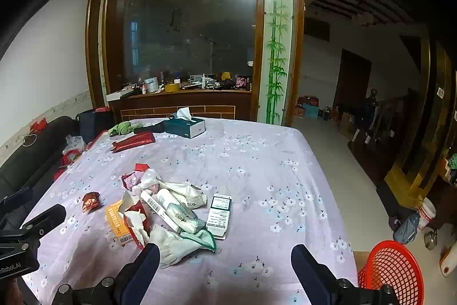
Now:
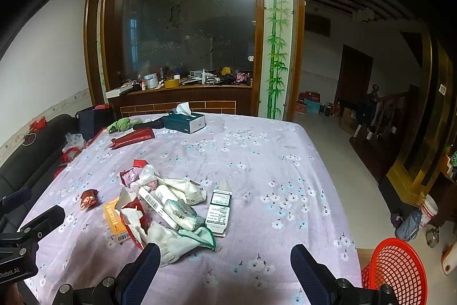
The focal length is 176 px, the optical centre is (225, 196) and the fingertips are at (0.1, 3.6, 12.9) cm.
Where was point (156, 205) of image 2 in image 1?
[158, 208]
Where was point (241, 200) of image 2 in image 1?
[241, 204]
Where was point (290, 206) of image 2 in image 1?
[288, 210]
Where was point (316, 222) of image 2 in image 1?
[314, 226]
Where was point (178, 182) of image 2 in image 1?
[179, 186]
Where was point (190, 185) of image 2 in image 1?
[191, 189]
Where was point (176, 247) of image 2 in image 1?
[178, 249]
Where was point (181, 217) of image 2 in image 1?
[183, 220]
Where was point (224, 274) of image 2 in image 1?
[224, 275]
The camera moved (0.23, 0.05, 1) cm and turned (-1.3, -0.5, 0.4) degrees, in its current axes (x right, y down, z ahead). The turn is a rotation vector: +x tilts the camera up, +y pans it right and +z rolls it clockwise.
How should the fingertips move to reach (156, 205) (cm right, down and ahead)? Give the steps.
In image 1: (158, 208)
Lens distortion: small
Corrected for the turn = (158, 208) rotated by (1.3, 0.5, -0.4) degrees = (160, 204)
Shift in x = 160 − 156 = 4 px, too small to triangulate
Depth by eye ≈ 27.6 cm
Right of the camera ≈ -11.4 cm
Down from the camera ≈ 1.5 cm
From the fingertips = (right, down, depth) − fingertips = (-11.4, 1.5, 27.6) − (0.1, 3.6, 12.9) = (-11.5, -2.1, 14.7) cm
Between the fingers? no
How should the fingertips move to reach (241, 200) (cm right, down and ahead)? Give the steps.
In image 1: (241, 204)
Lens distortion: small
Corrected for the turn = (241, 204) rotated by (1.3, 0.5, -0.4) degrees = (243, 200)
Shift in x = 243 − 241 = 2 px, too small to triangulate
Depth by eye ≈ 35.7 cm
Right of the camera = (x − centre x) × depth ÷ focal length = (241 − 225) × 35.7 ÷ 176 = 3.2 cm
Down from the camera = (y − centre y) × depth ÷ focal length = (200 − 196) × 35.7 ÷ 176 = 0.8 cm
From the fingertips = (right, down, depth) − fingertips = (3.2, 0.8, 35.7) − (0.1, 3.6, 12.9) = (3.1, -2.8, 22.8) cm
Between the fingers? no
